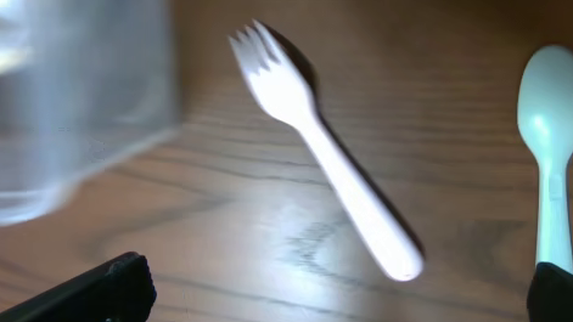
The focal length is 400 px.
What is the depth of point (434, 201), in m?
0.209
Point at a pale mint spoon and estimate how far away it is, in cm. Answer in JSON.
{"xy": [555, 106], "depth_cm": 18.2}
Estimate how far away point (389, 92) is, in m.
0.200
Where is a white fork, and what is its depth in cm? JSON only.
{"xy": [280, 89], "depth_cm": 20.2}
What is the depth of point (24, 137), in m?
0.239
